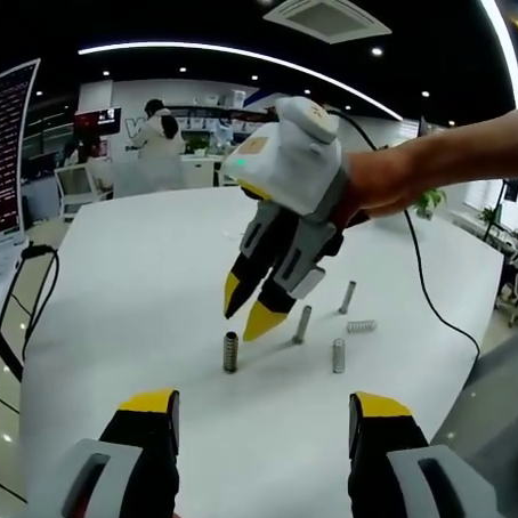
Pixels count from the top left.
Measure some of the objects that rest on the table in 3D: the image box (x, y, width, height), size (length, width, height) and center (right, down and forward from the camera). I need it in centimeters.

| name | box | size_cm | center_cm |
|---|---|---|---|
| silver metal spring | [222, 331, 16, 42] | [1.3, 1.3, 5.5] | [-3.1, 10.5, 24.9] |

